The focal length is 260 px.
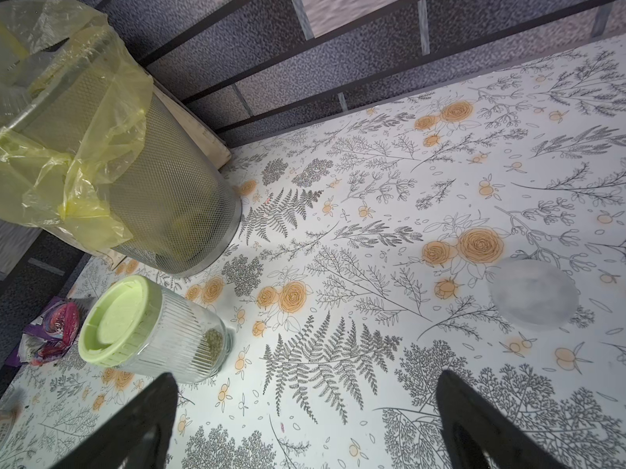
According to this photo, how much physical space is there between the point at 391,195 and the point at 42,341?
0.68 meters

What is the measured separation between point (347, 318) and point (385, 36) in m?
0.41

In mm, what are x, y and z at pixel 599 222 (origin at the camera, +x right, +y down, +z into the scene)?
(258, -10, 247)

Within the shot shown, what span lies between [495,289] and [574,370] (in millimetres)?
72

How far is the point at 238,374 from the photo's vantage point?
31.5 cm

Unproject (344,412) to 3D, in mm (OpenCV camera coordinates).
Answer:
(29, 158, 250)

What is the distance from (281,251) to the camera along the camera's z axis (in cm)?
38.7

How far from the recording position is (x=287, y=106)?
1.824 ft

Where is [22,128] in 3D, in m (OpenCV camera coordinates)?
(-0.259, -0.088, 0.224)

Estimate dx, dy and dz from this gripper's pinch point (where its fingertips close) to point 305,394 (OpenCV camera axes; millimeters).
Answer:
(-5, 104, 178)

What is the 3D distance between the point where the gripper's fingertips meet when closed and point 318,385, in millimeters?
201

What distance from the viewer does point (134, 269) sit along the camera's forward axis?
0.53 meters

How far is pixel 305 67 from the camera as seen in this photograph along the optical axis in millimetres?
488

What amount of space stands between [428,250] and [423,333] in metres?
0.09

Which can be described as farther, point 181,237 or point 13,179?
point 181,237

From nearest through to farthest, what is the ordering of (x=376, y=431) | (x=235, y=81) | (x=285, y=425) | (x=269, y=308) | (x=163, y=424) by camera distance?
(x=163, y=424) < (x=376, y=431) < (x=285, y=425) < (x=269, y=308) < (x=235, y=81)

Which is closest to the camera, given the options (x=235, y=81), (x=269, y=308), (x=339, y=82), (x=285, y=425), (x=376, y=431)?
(x=376, y=431)

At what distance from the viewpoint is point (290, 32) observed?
446mm

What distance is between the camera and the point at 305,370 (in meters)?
0.28

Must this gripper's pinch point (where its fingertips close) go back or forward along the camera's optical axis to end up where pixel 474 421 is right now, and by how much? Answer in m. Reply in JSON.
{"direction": "back", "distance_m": 0.017}

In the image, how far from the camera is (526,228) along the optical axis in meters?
0.27

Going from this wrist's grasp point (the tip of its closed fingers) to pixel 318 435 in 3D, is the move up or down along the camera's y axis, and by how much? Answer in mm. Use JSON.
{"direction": "down", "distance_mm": 127}

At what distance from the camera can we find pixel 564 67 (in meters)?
0.35

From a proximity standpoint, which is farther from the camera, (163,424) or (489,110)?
(489,110)

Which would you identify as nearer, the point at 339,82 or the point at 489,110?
the point at 489,110

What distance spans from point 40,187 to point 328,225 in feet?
1.04

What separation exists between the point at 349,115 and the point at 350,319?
0.35m
